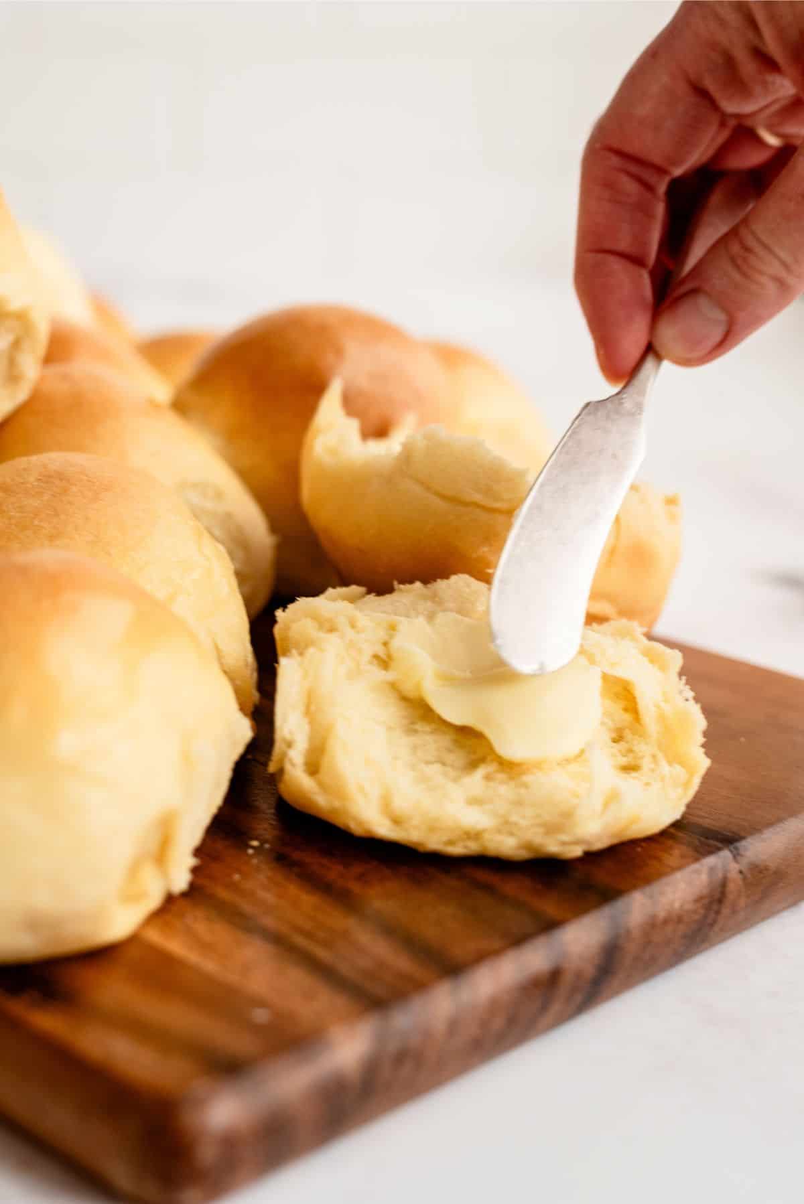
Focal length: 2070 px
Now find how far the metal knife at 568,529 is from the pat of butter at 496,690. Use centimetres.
Approximately 3.4 cm.
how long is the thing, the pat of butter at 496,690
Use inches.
Best guess, 1.4 in.
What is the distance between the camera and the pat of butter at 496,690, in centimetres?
33.9 cm from the camera.
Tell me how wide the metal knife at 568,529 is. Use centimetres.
Somewhere near 1.6 cm.
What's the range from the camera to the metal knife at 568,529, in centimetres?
That's 35.5 cm.
